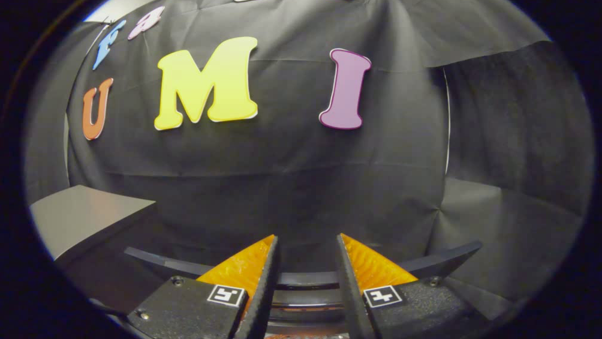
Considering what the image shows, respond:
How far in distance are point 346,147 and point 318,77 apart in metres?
0.263

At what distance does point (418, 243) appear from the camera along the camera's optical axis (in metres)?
0.513

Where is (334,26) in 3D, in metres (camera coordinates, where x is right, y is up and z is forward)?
(0.105, 0.555, 0.465)

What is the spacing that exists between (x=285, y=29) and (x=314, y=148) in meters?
0.475

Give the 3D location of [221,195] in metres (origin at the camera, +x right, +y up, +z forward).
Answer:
(-0.253, -0.097, 0.575)

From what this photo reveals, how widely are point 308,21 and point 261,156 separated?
21.73 inches

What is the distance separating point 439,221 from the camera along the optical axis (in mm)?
472

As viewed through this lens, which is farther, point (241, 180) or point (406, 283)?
point (241, 180)

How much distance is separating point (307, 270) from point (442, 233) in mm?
504

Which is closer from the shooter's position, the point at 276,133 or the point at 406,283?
the point at 406,283

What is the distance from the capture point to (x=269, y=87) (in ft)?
1.682

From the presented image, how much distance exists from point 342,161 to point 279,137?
0.210 meters

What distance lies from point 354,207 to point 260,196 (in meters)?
0.306

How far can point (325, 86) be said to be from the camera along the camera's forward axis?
524 millimetres

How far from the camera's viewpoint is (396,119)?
52.2 centimetres

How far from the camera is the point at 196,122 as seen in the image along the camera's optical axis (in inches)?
20.42

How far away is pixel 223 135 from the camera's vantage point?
1.760ft

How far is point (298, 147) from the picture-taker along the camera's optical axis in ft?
1.856

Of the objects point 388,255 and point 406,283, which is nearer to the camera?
point 406,283

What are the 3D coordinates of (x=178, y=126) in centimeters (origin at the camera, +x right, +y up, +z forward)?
(-39.6, 15.2, 51.7)

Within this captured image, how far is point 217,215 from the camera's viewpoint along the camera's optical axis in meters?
0.584
